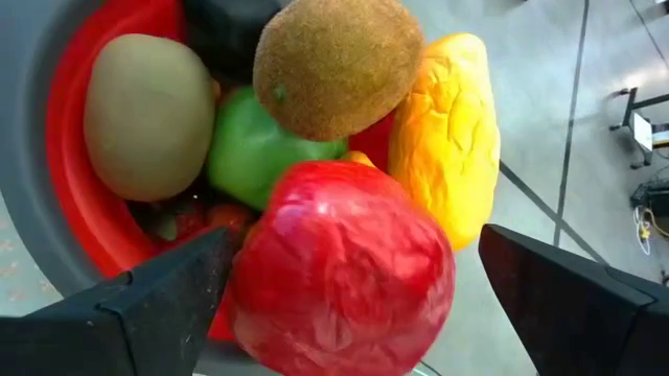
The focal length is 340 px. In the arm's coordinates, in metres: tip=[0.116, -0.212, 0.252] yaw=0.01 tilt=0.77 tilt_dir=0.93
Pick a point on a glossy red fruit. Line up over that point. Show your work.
Glossy red fruit: pixel (345, 265)
Spot straight below the gripper: (366, 242)
Gap right in the picture: about -0.014 m
Gap up in the picture: about -0.007 m
Picture right, in the arm's axes = (cos(yaw), sin(yaw)) = (cos(0.01), sin(0.01)) = (1.000, 0.010)
Picture up, in the arm's axes = (-sin(yaw), cos(yaw)) = (-0.010, 1.000)
Move = gap right * picture right + gap up * picture up = -0.014 * (1.000, 0.010) + (-0.007) * (-0.010, 1.000) = (-0.014, -0.007) m
Target = tip + move = (0.116, -0.212) + (-0.014, -0.007) = (0.102, -0.219) m
Length of the move = sqrt((-0.014)^2 + (-0.007)^2) = 0.016 m
Lined up already (within 0.02 m)? 0.016 < 0.02, so yes
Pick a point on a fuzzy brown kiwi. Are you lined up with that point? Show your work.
Fuzzy brown kiwi: pixel (340, 63)
Spot straight below the gripper: (366, 242)
Gap right in the picture: about -0.010 m
Gap up in the picture: about 0.060 m
Picture right, in the arm's axes = (cos(yaw), sin(yaw)) = (cos(0.01), sin(0.01)) = (1.000, 0.010)
Picture up, in the arm's axes = (-sin(yaw), cos(yaw)) = (-0.010, 1.000)
Move = gap right * picture right + gap up * picture up = -0.010 * (1.000, 0.010) + 0.060 * (-0.010, 1.000) = (-0.011, 0.060) m
Target = tip + move = (0.116, -0.212) + (-0.011, 0.060) = (0.105, -0.152) m
Length of the move = sqrt((-0.011)^2 + 0.060^2) = 0.061 m
Lined up (within 0.02 m)? 0.061 >= 0.02, so no
